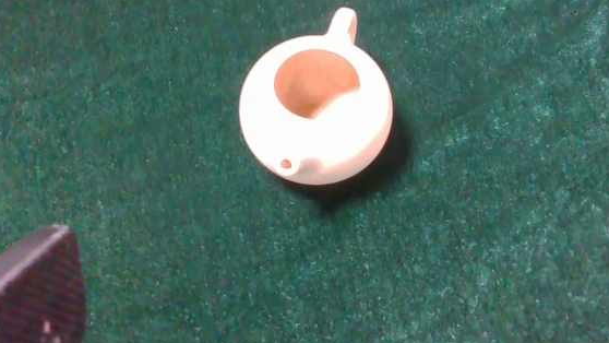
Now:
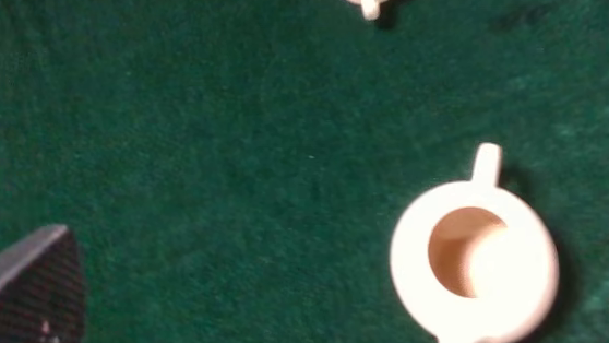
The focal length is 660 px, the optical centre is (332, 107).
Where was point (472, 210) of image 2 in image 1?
[322, 55]
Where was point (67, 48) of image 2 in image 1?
out of view
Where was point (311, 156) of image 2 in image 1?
[175, 28]
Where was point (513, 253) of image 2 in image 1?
[355, 101]
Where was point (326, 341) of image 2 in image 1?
[162, 188]
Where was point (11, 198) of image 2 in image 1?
out of view
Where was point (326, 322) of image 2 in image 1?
[165, 171]
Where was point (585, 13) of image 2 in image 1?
out of view
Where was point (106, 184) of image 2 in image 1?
out of view
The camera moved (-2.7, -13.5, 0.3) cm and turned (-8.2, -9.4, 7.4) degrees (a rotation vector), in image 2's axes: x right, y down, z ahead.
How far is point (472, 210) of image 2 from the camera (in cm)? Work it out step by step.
Same point in image 1: (322, 55)
Lens distortion: small
Without the rotation = (322, 55) rotated by (8.2, 9.4, -7.4) degrees = (419, -48)
Disparity in y = -48 - 210 = -258 px
Pixels from centre = -48 - 107 = -155 px
Depth = (focal length * move down - pixels from centre * move ahead) / disparity = (660 * (-13.5) - (-155) * 0.3) / (-258) = (-8910 - (-46.5)) / (-258) = -8863.5 / (-258) = 34.4 cm
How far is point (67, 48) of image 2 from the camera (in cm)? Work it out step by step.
Same point in image 1: out of view, so can't triangulate
Depth ≈ 49.3 cm
